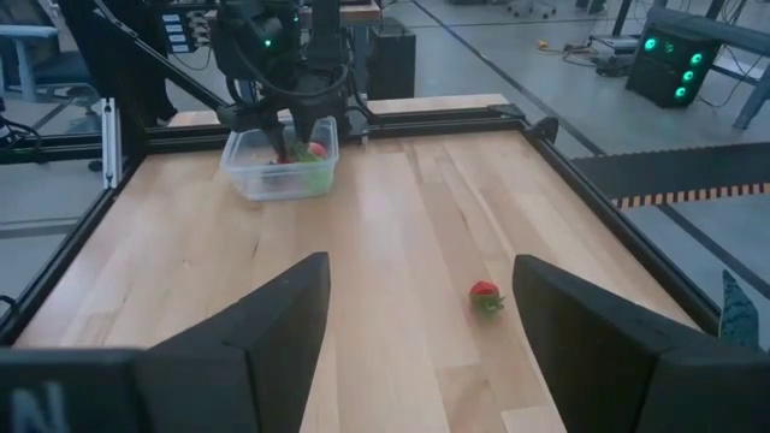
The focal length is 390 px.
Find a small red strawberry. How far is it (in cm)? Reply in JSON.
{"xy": [485, 292], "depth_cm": 42.7}
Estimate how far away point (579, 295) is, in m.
0.080
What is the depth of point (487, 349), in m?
0.398
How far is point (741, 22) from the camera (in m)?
2.702
